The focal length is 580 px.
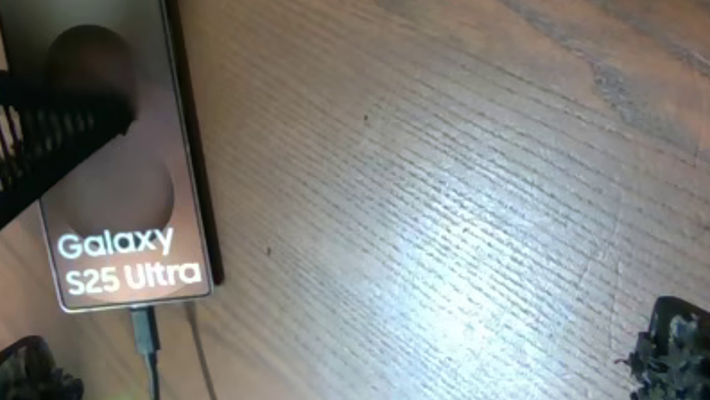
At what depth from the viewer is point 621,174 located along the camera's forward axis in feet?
0.58

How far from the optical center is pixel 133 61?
0.811ft

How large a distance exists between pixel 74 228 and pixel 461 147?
0.18 meters

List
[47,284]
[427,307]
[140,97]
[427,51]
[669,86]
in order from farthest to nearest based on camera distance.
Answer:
[47,284], [140,97], [427,307], [427,51], [669,86]

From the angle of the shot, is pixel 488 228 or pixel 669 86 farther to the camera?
pixel 488 228

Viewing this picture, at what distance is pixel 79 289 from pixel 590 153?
0.758 feet

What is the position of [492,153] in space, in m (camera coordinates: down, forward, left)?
(-0.016, 0.196, -0.046)

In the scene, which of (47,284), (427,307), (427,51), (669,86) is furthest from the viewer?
(47,284)

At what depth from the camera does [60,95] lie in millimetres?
228

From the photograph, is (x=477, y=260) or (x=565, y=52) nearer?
(x=565, y=52)

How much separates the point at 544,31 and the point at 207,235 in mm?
179

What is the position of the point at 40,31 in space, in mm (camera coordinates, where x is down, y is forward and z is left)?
(-74, 245, 139)

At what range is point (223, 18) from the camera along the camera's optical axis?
23.9 cm

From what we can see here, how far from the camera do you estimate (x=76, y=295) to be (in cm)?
27.5

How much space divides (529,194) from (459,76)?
1.78 inches

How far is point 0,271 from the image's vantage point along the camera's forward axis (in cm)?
41.0

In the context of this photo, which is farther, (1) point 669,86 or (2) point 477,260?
(2) point 477,260

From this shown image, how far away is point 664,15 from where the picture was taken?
0.521 ft

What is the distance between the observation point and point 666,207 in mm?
174

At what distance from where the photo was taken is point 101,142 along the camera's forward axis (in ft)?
0.81

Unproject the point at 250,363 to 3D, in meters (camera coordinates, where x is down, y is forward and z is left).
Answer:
(0.080, 0.291, 0.052)

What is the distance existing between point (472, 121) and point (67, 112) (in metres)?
0.16

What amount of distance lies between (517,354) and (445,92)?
96mm
